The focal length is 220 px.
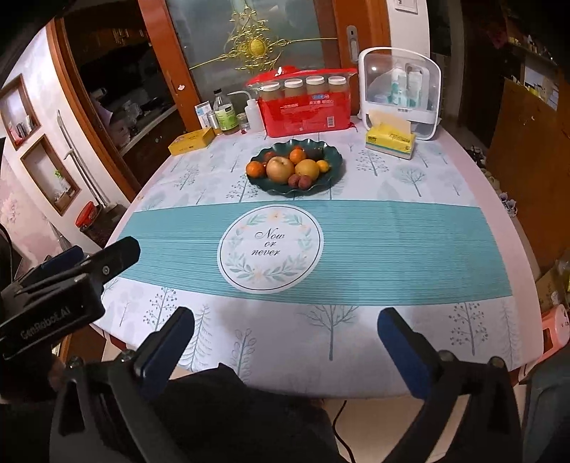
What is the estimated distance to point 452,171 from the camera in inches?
17.45

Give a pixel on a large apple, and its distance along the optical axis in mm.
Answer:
(280,169), 455 mm

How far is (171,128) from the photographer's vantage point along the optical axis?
5.255 ft

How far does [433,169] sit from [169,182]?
80.8 cm

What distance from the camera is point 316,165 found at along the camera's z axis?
0.458m

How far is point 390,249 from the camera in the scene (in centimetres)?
35.1

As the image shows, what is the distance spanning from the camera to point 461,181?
417mm

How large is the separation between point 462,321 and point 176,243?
58.2 centimetres

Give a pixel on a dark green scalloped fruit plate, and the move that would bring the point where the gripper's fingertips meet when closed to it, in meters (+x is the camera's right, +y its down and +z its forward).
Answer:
[333,167], offset (0.114, -0.222, 0.362)

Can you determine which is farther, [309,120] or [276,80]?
[309,120]

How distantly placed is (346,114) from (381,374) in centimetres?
69.5

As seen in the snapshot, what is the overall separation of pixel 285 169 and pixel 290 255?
0.200m

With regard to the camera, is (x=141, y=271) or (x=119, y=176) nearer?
(x=141, y=271)

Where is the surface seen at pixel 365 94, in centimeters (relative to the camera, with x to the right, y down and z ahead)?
(23.7, -44.7, 50.0)

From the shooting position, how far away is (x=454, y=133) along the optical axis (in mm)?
1684

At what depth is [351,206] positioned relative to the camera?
1.395ft

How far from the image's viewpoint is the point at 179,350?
9.5 cm

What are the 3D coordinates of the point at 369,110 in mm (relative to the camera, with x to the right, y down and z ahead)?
(245, -395, 516)

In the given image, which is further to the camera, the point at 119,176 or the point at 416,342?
the point at 119,176
